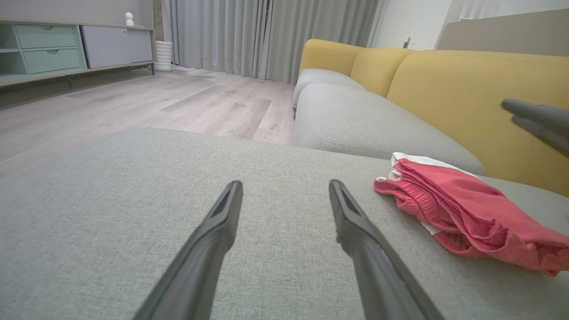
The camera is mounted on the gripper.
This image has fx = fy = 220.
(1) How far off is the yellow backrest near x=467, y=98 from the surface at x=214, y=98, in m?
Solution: 1.929 meters
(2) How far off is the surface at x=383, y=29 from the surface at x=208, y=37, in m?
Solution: 2.523 meters
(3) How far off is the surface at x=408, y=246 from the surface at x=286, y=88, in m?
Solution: 3.191 meters
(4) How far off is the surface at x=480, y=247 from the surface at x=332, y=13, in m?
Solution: 3.797 meters
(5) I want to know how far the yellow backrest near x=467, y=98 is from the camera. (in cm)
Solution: 81.1 centimeters
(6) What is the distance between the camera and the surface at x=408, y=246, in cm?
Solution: 22.7 centimeters
